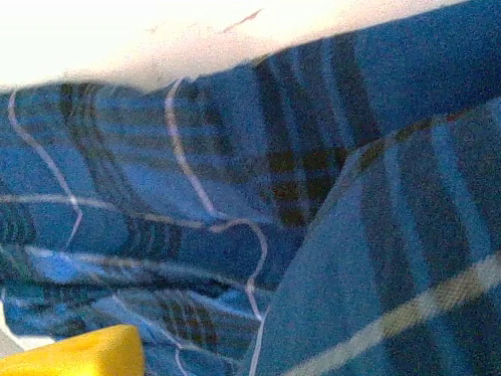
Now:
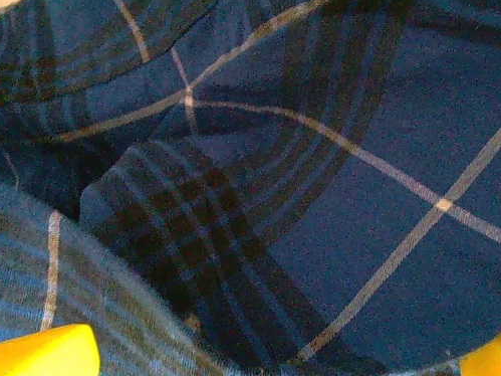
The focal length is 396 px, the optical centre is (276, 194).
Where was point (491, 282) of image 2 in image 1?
moved
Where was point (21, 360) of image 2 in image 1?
on the gripper
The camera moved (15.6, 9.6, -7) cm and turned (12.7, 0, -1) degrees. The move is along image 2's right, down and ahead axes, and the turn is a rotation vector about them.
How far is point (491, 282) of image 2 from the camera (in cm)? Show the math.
In image 1: it moved, so can't triangulate
Depth ≈ 9.1 cm
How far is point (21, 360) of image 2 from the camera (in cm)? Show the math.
In image 1: it moves with the camera, so can't triangulate
Depth ≈ 7.2 cm
